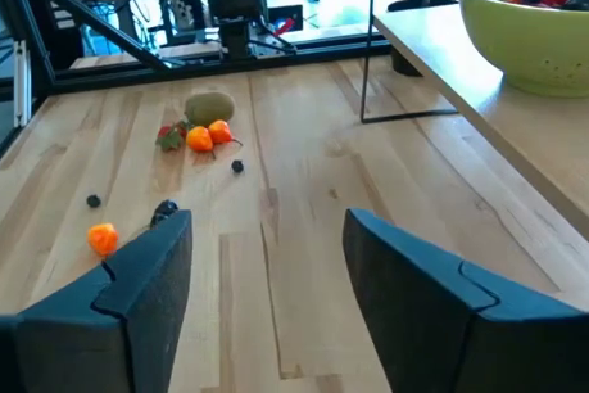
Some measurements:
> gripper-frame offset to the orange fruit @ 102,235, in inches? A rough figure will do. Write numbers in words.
Left six inches, down six inches and forward ten inches.
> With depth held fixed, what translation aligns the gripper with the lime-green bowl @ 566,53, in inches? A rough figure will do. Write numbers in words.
Right seven inches and up one inch.
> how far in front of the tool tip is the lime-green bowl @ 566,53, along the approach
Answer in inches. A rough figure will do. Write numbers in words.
Six inches.
